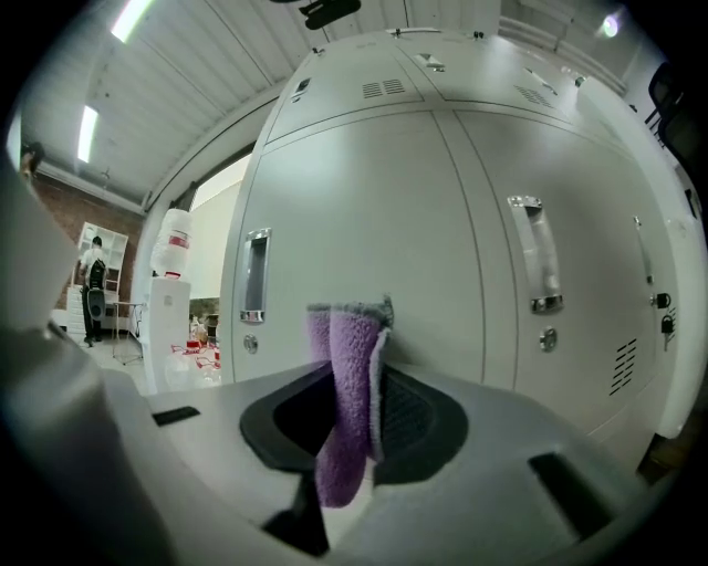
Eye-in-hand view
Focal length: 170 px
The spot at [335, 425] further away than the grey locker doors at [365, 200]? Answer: No
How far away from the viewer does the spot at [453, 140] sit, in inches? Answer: The spot at [453, 140] sits about 5.4 in away.
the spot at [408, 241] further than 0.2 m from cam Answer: No
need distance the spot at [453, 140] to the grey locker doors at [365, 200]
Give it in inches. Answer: Around 4.9 in, point to point.
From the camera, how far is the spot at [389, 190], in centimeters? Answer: Somewhere near 14.7 cm.
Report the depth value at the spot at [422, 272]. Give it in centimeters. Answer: It's 12.9 cm away.
